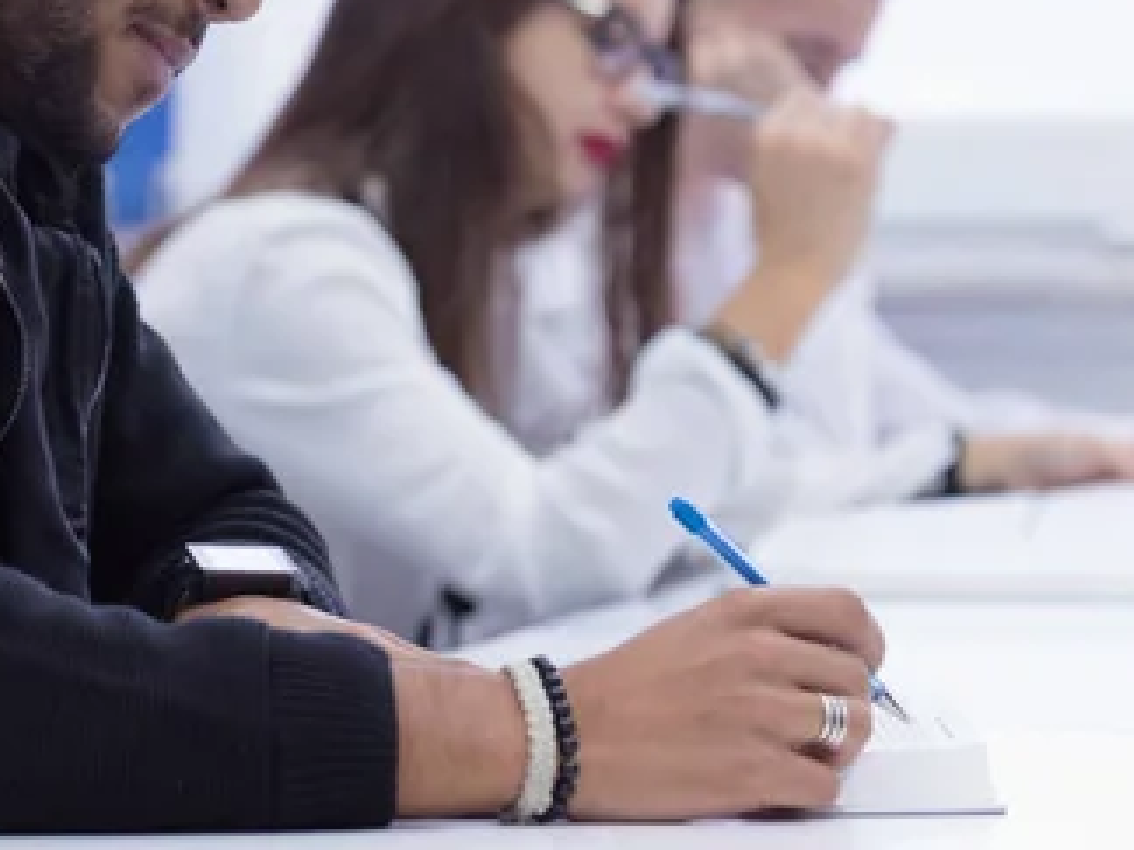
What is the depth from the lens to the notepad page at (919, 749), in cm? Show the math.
Edge pixels: (834, 804), (1004, 804)
Real size across the view: about 5.4 cm
Size in the image = 1004 - 834 = 170 px
Focal length: about 5690 px
Depth = focal length * real size / size in the image = 5690 * 5.4 / 170 = 180.7 cm
